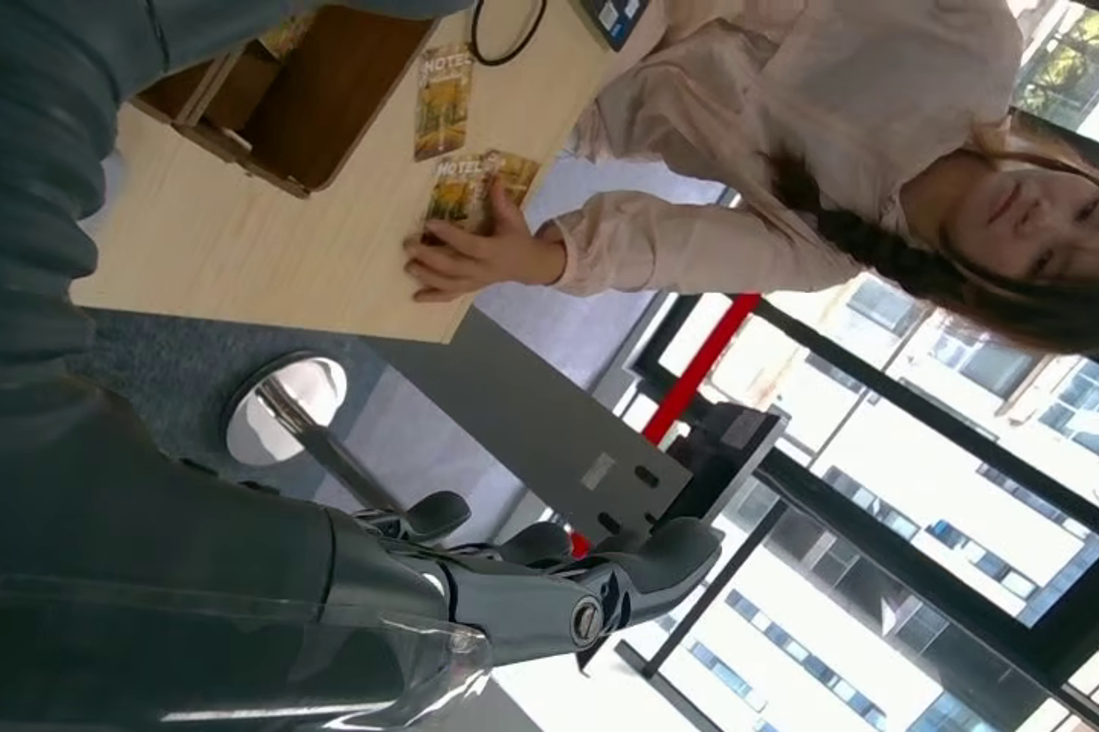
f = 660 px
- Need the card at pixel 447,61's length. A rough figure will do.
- 81 millimeters
